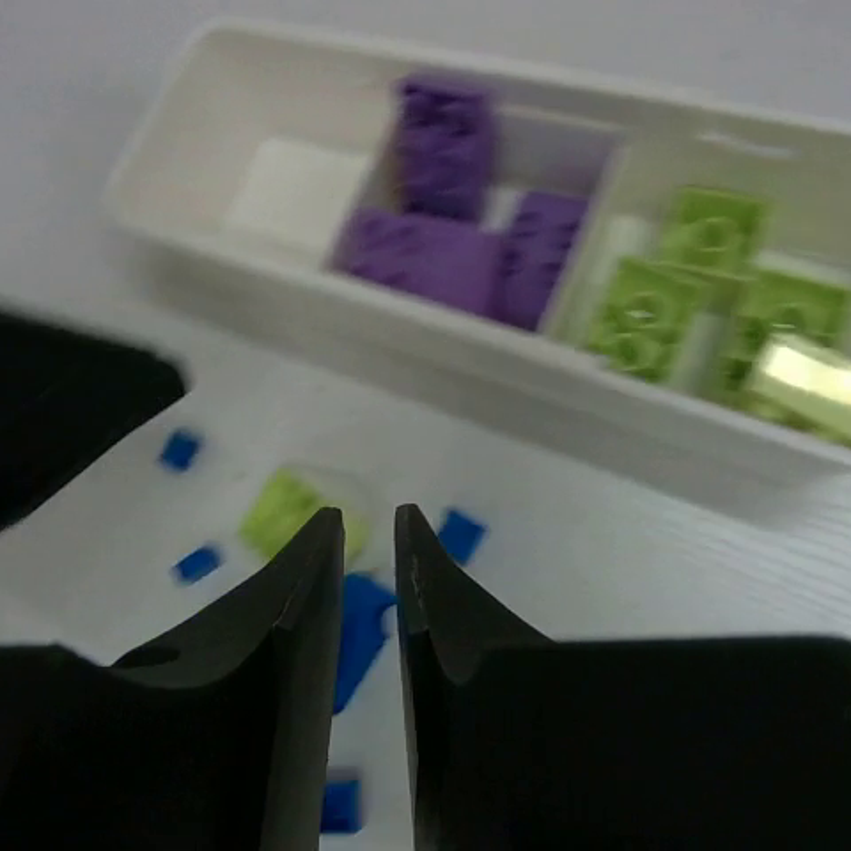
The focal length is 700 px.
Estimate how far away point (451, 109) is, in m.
0.235
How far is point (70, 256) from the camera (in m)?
0.348
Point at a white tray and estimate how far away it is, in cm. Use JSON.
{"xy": [245, 169], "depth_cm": 32.2}
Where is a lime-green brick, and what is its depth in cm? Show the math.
Position in the image: (651, 302)
Opposite edges: (604, 301), (683, 336)
Apparent span = √((683 - 604)² + (336 - 301)²) = 86 px
Physical span ≈ 2.8 cm
Depth = focal length · physical span / apparent span = 700 · 2.8 / 86 = 22.8 cm
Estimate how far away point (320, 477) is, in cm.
27.9
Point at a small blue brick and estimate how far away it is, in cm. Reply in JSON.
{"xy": [463, 532], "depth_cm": 25.1}
